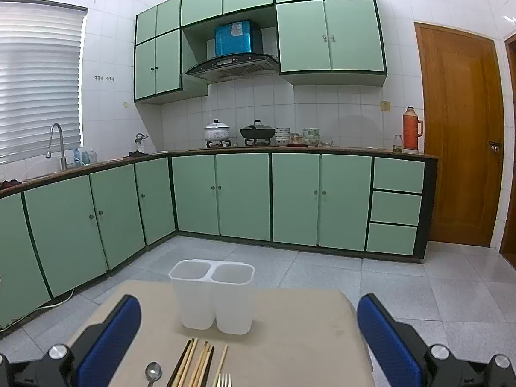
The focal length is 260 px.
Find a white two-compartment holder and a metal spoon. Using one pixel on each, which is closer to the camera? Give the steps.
White two-compartment holder: pixel (211, 290), depth ≈ 44.3 cm
Metal spoon: pixel (154, 371), depth ≈ 37.1 cm
Comparison: 37.1 < 44.3
Closer to the camera: metal spoon
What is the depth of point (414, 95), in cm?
170.4
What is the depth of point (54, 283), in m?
1.26
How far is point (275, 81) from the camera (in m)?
2.15
